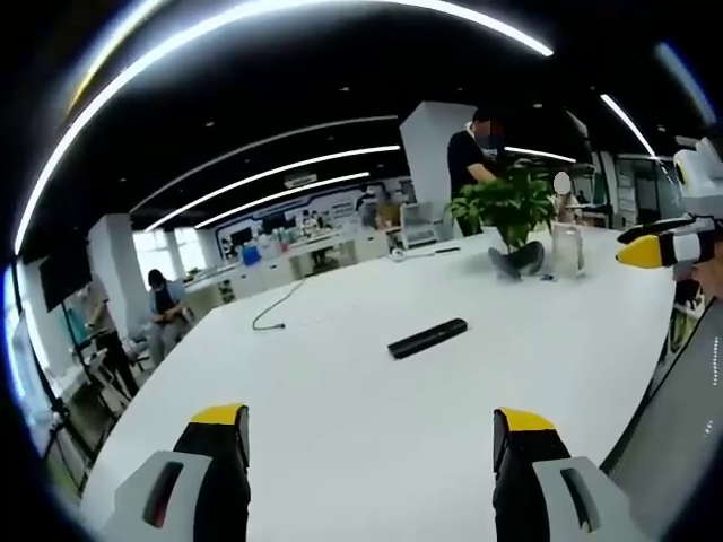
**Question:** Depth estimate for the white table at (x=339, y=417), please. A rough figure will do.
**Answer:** 0.3 meters

